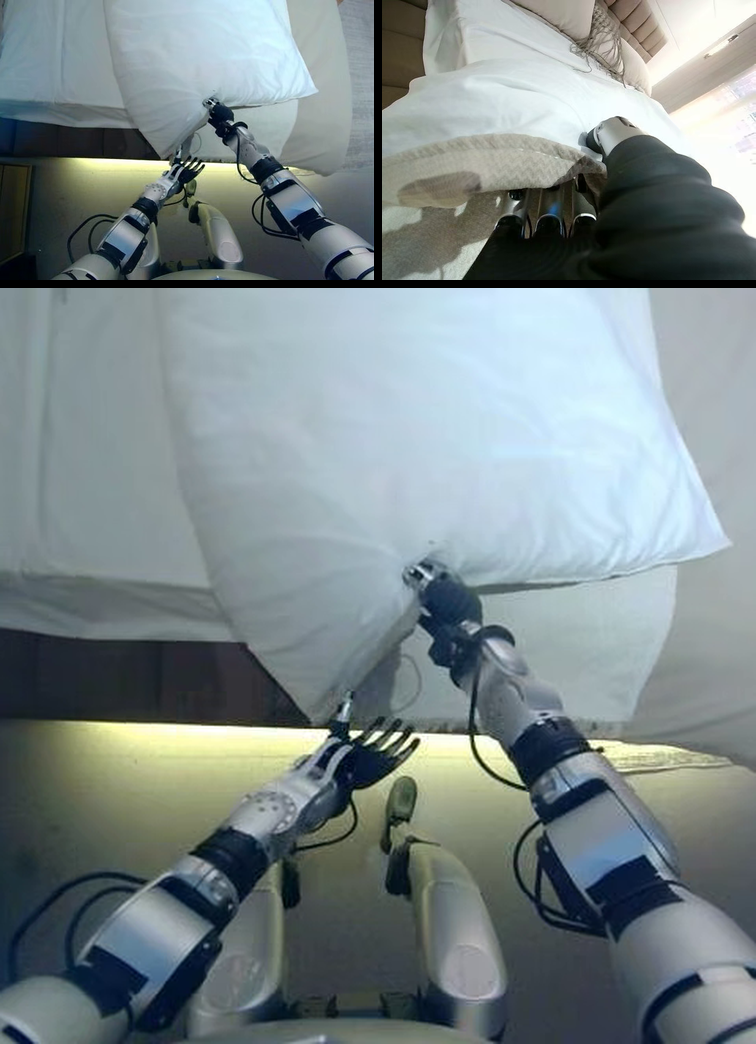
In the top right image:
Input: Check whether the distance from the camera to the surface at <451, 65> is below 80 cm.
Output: Yes
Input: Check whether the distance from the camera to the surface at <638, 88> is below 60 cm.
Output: No
